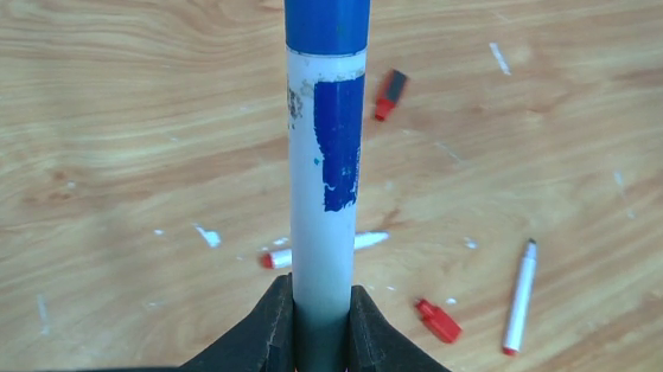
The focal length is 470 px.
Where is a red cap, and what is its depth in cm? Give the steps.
Position in the image: (440, 324)
Edge pixels: (418, 301), (456, 338)
Apparent span = √((456 - 418)² + (338 - 301)²) = 53 px
True span ≈ 3.6 cm
Distance from the camera = focal length · true span / apparent span = 470 · 3.6 / 53 = 31.9 cm
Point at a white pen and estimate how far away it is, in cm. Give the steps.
Position in the image: (514, 333)
Edge pixels: (509, 355), (534, 240)
Apparent span = √((534 - 509)² + (355 - 240)²) = 118 px
True span ≈ 8.5 cm
Distance from the camera = focal length · true span / apparent span = 470 · 8.5 / 118 = 33.9 cm
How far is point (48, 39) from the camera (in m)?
0.25
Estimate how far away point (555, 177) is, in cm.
35.7
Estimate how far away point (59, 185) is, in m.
0.24
